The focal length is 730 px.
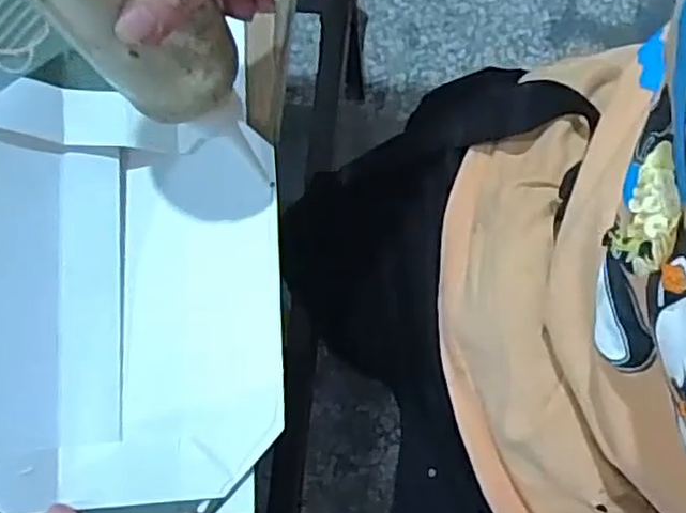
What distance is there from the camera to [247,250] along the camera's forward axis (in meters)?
0.407

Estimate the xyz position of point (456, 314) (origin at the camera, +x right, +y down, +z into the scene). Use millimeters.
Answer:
(58, 30, 366)

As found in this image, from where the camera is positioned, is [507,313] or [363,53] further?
[363,53]

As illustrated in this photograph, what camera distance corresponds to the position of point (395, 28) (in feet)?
4.158

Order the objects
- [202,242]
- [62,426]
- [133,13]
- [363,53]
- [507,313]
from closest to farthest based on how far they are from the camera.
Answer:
[133,13] < [507,313] < [62,426] < [202,242] < [363,53]

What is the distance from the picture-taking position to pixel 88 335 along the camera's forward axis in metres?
0.390

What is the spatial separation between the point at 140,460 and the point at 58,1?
219 mm

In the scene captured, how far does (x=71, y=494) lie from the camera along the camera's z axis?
1.196 ft

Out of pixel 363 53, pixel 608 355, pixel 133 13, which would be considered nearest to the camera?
pixel 608 355

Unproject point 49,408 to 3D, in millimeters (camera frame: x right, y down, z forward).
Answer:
(-148, 77, 372)

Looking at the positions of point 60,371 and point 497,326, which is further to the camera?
point 60,371

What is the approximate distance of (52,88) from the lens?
39.3cm

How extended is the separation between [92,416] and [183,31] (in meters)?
0.197

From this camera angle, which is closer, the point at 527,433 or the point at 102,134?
the point at 527,433

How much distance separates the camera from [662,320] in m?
0.189

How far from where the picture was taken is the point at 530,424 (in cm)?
31.7

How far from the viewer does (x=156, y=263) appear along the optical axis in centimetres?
40.6

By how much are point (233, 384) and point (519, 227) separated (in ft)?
0.556

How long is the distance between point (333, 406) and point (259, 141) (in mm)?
723

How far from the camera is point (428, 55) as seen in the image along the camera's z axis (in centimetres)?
124.8

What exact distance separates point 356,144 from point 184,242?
845mm

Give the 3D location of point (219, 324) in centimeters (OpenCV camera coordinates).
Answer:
(-6.7, 3.7, 39.8)
